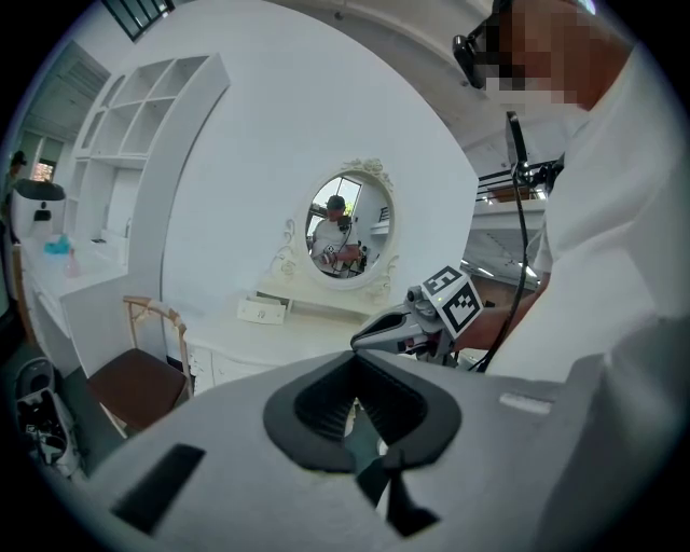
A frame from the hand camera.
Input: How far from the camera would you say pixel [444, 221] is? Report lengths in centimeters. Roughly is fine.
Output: About 102 cm.
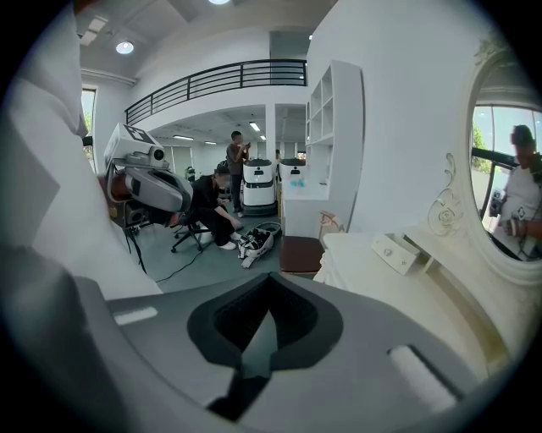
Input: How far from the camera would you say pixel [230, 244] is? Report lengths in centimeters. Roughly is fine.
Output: About 166 cm.
